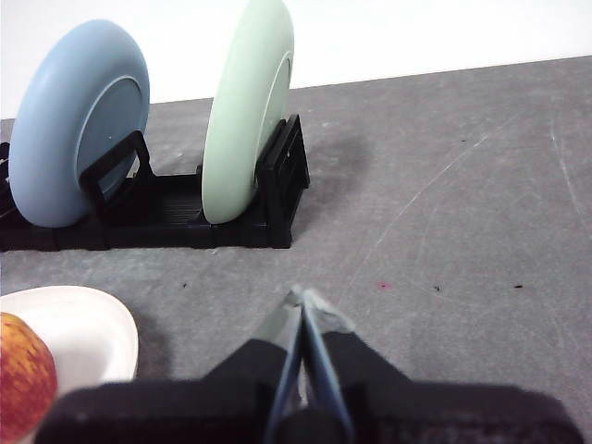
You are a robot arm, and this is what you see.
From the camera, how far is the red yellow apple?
About 22.6 centimeters.
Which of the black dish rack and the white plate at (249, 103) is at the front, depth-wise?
The white plate.
